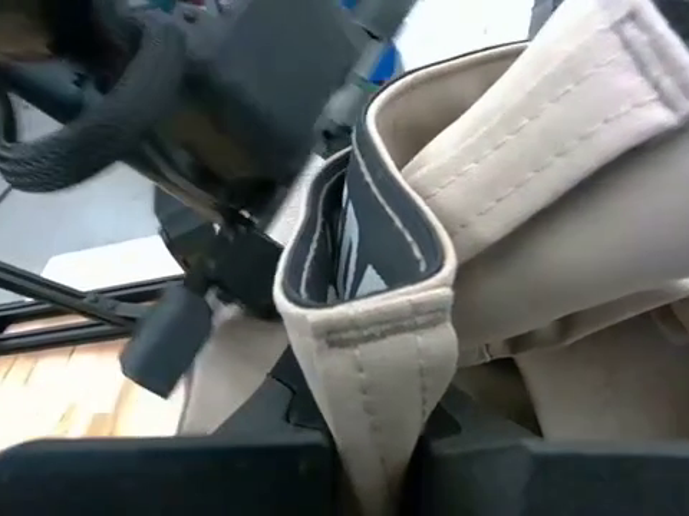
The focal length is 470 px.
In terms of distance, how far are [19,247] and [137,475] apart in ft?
8.97

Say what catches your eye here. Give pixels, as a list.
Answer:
- tan khaki garment [528, 215]

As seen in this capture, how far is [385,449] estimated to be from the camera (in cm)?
6.2

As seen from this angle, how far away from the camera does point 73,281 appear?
2.069 ft

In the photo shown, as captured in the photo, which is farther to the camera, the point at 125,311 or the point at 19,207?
the point at 19,207

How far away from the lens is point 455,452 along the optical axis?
0.05m

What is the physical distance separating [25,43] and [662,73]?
5.40 inches

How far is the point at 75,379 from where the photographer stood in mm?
495

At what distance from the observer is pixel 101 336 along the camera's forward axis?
0.52 meters

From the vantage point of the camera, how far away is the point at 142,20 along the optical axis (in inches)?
4.98

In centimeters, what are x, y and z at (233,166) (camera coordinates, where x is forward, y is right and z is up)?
(15.5, -3.8, 3.1)

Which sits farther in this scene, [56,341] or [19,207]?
[19,207]

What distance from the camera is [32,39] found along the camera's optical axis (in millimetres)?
110

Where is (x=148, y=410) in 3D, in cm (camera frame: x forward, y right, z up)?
(44.4, -19.5, -15.2)

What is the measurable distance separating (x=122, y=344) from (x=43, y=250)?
6.639 ft

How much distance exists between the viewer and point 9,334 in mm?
555

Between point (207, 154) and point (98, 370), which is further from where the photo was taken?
point (98, 370)
